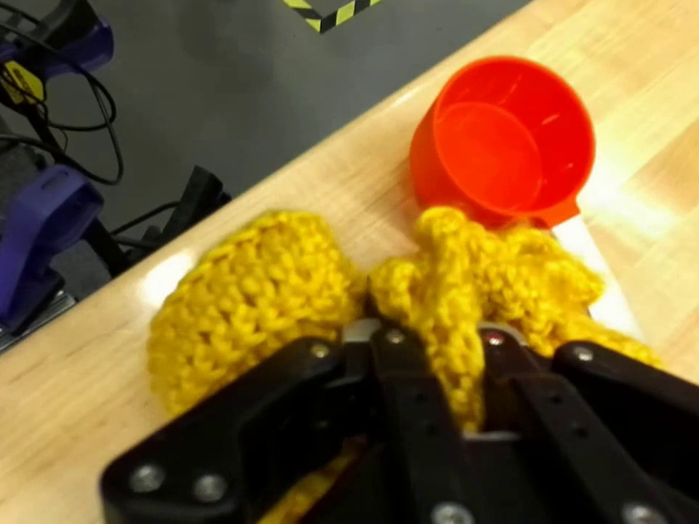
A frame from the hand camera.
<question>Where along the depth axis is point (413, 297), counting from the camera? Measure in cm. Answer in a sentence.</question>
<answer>It's roughly 14.8 cm from the lens.</answer>
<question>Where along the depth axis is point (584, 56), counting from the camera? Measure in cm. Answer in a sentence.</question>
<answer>It's roughly 27.2 cm from the lens.</answer>
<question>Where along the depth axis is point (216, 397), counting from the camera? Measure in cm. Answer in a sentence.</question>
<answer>It's roughly 10.3 cm from the lens.</answer>
